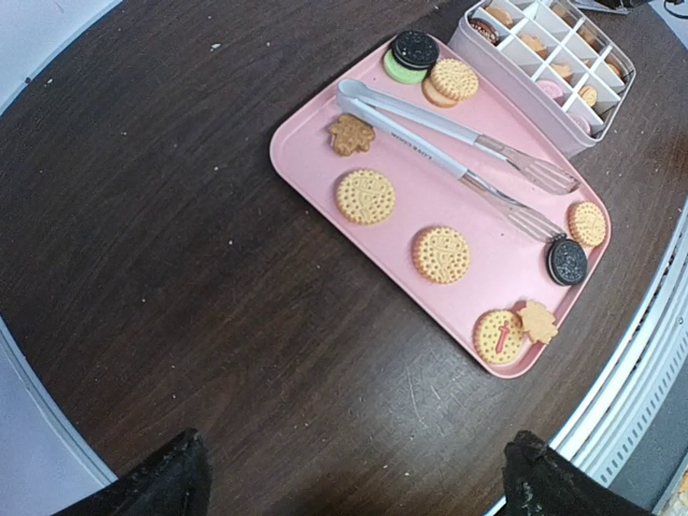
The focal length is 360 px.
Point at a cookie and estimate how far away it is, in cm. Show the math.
Pixel: (364, 196)
Edges: (335, 197), (395, 197)
Apparent size = 395 - 335 = 60 px
Actual size ≈ 4.9 cm
Distance = focal length * actual size / apparent size = 360 * 4.9 / 60 = 29.4 cm
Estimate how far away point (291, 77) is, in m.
0.31
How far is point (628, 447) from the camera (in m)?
0.31
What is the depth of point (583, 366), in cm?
31.4
